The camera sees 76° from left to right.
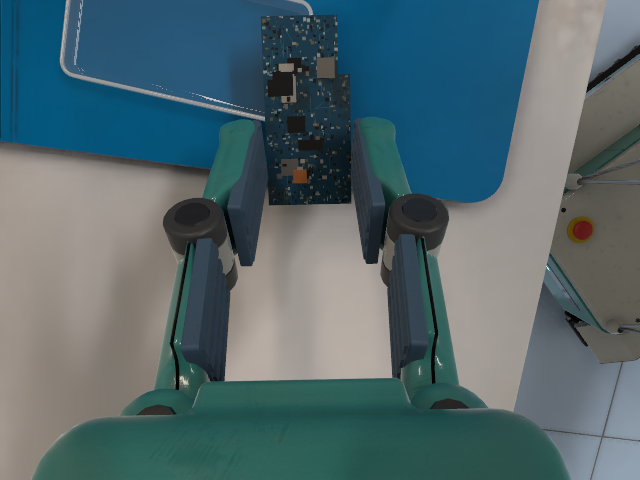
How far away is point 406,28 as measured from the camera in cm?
17.1

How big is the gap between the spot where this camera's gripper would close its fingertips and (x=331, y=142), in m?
0.02

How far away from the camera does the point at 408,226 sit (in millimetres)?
99

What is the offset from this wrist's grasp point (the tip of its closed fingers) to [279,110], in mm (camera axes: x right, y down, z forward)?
(-11, -26, 15)

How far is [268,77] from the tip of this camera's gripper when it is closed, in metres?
0.04

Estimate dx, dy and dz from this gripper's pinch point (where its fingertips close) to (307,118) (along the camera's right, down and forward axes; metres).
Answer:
(-0.001, -0.023, 0.015)

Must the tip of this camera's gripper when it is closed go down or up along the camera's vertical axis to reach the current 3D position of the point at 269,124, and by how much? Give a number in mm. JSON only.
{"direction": "up", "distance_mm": 21}

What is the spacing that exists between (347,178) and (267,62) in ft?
0.16

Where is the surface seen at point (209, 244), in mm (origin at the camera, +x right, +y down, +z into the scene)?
(-26, 1, 97)

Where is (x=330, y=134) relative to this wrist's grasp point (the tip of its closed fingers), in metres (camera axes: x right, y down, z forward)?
(0.008, -0.017, 0.016)

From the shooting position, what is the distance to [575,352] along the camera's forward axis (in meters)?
1.00

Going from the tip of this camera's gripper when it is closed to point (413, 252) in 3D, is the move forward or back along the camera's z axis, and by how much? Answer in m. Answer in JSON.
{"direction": "back", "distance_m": 0.041}

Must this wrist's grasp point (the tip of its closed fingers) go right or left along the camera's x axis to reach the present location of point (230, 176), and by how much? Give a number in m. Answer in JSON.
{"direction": "left", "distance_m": 0.021}

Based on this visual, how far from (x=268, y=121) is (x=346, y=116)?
28 mm

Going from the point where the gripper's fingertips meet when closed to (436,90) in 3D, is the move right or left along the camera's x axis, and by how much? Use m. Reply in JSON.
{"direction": "right", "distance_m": 0.053}

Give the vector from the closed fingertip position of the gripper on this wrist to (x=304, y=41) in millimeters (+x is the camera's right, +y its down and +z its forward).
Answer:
(-2, -49, 11)

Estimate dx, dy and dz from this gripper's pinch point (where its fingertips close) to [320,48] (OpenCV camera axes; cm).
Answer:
(0.4, -4.6, 1.1)

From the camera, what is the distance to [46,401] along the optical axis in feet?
0.69

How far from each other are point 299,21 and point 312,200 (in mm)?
63

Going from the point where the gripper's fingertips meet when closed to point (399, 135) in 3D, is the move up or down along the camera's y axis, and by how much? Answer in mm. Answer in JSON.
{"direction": "up", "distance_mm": 24}
